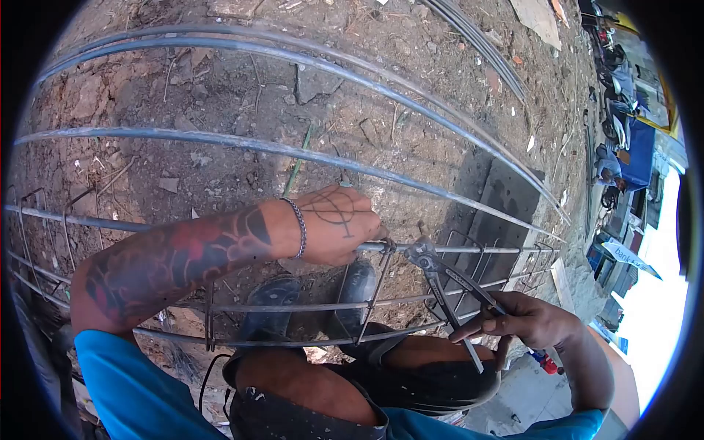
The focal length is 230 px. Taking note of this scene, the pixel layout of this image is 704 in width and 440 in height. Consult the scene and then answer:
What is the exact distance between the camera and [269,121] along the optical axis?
34.5 cm

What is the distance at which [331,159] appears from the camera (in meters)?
0.20

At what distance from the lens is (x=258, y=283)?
0.44 meters

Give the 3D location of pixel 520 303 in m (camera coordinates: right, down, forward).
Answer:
(0.175, 0.082, 0.177)

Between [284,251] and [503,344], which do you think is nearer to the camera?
[284,251]

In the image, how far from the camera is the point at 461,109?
50.9cm

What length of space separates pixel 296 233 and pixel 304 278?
1.152ft

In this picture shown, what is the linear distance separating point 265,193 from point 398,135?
295 mm

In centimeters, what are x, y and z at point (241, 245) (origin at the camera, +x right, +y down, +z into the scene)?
(-7.7, 1.4, 14.3)

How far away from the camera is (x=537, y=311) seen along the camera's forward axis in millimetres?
159

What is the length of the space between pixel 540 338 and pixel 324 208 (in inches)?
9.98

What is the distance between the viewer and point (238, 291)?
43.5cm

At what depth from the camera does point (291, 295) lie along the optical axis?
452 mm

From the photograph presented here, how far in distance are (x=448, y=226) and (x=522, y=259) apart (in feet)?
0.88

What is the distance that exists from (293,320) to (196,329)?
26.5 cm

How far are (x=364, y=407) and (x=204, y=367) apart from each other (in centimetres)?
61.7

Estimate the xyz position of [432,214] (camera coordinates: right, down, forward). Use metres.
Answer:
(0.216, -0.027, 0.588)

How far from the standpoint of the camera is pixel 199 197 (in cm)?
33.3

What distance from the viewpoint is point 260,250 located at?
15.2 cm
